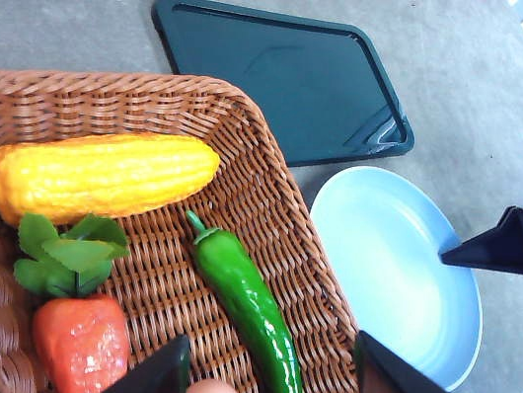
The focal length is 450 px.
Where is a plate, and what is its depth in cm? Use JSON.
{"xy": [385, 234], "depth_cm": 43.2}
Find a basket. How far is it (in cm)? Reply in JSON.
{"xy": [1, 108], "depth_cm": 22.6}
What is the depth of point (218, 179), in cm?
32.4
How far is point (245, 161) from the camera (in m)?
0.31
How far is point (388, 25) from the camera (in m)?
0.60
